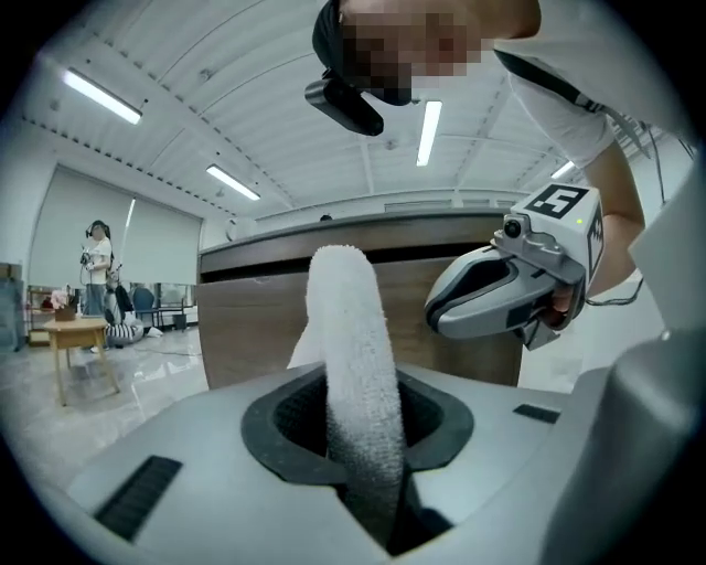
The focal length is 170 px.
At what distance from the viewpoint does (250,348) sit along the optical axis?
36.6 centimetres

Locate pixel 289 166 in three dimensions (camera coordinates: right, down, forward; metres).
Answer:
(-1.404, -2.438, 2.942)

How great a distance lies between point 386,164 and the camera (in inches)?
126.09

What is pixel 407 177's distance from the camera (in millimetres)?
3644

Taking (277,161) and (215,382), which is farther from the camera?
(277,161)

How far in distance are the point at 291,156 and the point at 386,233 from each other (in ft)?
11.741

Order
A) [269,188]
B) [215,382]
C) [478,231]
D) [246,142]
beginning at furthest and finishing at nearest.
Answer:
[269,188]
[246,142]
[215,382]
[478,231]

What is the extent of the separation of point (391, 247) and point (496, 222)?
0.773 feet

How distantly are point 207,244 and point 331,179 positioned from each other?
376.8cm

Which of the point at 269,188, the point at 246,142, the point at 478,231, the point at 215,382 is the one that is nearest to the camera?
the point at 478,231

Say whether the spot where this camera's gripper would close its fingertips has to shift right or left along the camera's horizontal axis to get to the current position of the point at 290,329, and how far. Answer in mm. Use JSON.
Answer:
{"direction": "left", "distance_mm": 153}

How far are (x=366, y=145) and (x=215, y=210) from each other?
444.7 centimetres

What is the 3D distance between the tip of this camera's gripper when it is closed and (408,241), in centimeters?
25.2

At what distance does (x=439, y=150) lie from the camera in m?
2.681

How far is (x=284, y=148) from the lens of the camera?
242.3 centimetres

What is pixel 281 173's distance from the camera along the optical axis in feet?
10.307

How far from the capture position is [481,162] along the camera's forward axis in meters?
2.823

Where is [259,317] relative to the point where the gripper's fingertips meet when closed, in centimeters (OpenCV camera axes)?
(-23.9, 3.2, 25.0)

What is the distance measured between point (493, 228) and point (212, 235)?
5672mm

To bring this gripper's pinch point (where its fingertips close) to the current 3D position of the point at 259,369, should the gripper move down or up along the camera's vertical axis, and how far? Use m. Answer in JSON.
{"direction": "down", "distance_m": 0.172}

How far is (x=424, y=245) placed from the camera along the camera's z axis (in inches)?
11.84

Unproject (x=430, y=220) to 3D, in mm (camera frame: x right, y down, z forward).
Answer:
(144, -119, 295)

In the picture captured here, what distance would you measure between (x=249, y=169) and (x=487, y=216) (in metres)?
3.852

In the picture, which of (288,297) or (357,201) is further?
(357,201)

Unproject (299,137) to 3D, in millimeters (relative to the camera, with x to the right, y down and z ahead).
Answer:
(-972, -2475, 2228)

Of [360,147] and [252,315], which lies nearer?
[252,315]

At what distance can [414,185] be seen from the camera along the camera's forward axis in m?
4.013
